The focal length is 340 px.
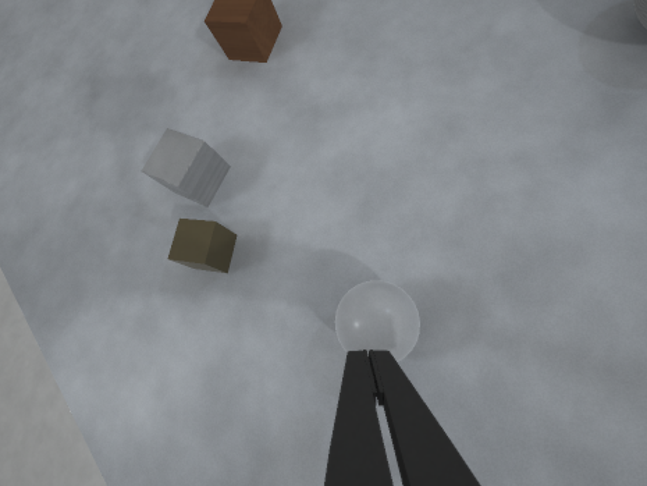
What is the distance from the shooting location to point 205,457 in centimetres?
18.5

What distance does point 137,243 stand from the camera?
0.24 m

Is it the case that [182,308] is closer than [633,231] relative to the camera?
No

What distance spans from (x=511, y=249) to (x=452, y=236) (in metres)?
0.03

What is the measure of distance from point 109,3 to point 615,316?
1.549 ft

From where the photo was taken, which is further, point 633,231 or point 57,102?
point 57,102

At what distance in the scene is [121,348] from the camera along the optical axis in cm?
21.8

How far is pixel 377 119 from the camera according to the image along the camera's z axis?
0.718 ft

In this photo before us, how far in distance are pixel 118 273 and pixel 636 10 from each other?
0.34 m

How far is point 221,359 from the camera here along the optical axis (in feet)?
0.65

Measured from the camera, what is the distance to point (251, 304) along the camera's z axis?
0.20 m

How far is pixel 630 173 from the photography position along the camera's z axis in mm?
173

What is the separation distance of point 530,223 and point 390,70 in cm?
13.1

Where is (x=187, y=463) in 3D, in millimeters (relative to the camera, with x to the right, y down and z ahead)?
(-75, 121, 187)

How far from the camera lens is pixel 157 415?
199 mm

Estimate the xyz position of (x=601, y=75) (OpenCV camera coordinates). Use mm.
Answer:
(153, -92, 190)
